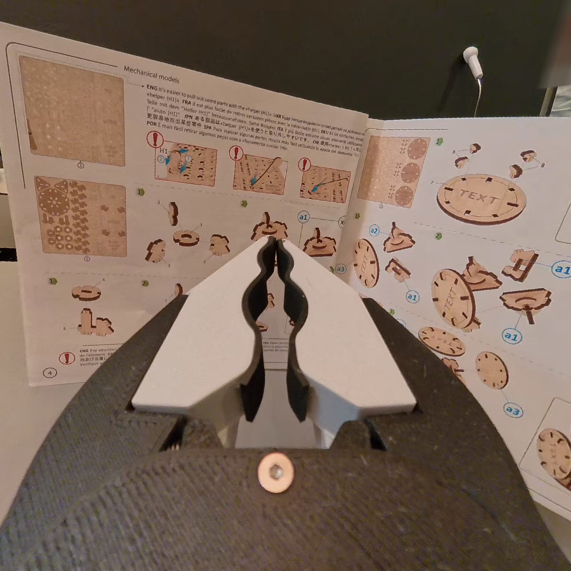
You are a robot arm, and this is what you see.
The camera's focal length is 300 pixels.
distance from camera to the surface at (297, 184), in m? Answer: 0.167m
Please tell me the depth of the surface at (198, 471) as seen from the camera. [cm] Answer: 5.2cm
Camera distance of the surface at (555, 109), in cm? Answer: 89.8cm
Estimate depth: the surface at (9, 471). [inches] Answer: 5.3in
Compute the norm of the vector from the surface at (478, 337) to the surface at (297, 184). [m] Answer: 0.119m
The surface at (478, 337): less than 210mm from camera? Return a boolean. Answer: True
